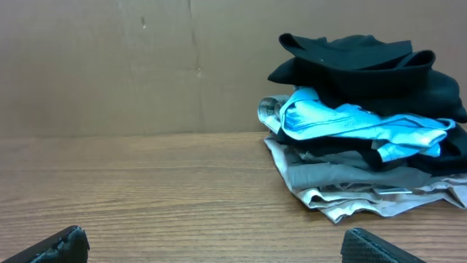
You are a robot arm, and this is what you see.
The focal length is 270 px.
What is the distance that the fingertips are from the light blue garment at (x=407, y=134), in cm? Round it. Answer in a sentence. Right now, the light blue garment is 32 centimeters from the gripper tips.
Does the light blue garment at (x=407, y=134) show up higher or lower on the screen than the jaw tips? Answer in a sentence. In the image, the light blue garment at (x=407, y=134) appears higher than the jaw tips.
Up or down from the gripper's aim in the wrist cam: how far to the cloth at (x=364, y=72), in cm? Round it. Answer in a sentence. The TCP, moving up or down in the tool frame to center on the cloth at (x=364, y=72), needs to go 2 centimeters up.
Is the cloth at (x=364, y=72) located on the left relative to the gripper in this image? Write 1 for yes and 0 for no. 0
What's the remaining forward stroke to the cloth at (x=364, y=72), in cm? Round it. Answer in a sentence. Along where the gripper points, the separation between its tips and the cloth at (x=364, y=72) is 23 centimeters.
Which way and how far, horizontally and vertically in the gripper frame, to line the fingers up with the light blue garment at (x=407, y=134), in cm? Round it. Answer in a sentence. The alignment correction needed for the light blue garment at (x=407, y=134) in gripper coordinates is 23 centimeters right and 5 centimeters down.
